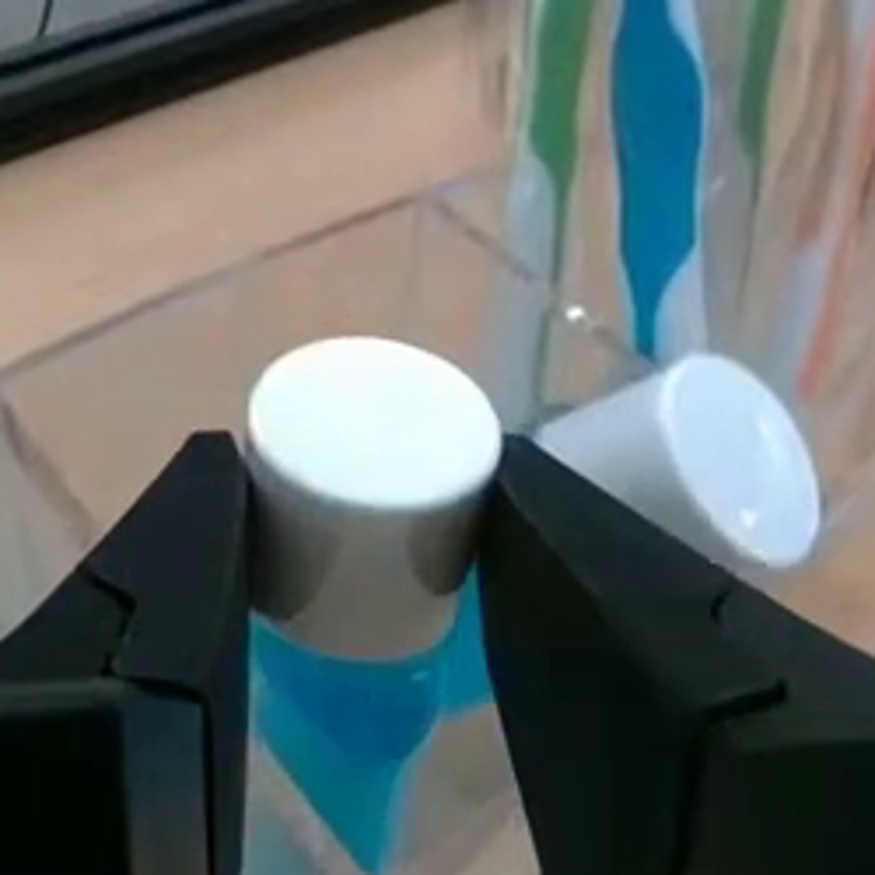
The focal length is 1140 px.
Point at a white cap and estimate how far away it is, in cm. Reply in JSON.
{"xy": [376, 432], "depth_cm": 9.5}
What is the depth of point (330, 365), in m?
0.101
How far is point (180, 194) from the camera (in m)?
0.279
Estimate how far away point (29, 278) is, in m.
0.250
